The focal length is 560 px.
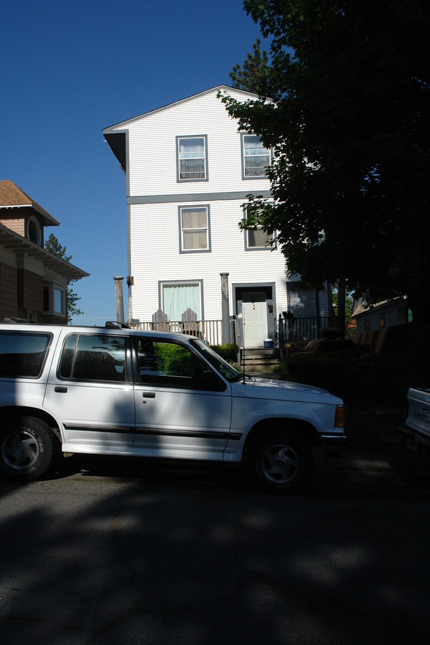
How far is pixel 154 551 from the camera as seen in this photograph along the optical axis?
441cm

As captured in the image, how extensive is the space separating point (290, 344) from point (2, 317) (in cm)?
1074

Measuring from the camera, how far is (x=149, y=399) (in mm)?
6293

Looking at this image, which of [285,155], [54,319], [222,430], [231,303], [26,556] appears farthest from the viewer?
[54,319]

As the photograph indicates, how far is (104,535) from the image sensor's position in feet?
15.6

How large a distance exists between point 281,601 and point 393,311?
2684 cm

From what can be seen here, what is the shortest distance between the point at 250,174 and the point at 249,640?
20.5 m

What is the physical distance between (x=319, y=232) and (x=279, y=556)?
7.56 meters

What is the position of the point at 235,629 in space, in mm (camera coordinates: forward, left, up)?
(3246, -121, -1778)

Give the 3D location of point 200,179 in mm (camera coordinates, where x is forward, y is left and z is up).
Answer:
(22047, 560, 5622)

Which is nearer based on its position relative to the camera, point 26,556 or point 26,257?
point 26,556

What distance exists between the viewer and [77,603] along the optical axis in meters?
3.52

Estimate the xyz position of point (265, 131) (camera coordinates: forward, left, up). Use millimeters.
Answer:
(11094, -1002, 3772)

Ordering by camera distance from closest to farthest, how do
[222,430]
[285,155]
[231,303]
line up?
[222,430] → [285,155] → [231,303]

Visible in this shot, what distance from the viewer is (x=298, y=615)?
3408 millimetres

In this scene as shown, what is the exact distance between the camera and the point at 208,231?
72.2ft

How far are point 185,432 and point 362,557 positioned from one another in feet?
7.89

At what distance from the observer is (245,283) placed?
21.8 m

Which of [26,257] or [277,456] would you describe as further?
[26,257]

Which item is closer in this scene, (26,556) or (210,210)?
(26,556)

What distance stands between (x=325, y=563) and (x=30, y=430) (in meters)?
3.62

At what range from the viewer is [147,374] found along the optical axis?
641 centimetres

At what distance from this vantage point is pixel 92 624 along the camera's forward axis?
10.8ft
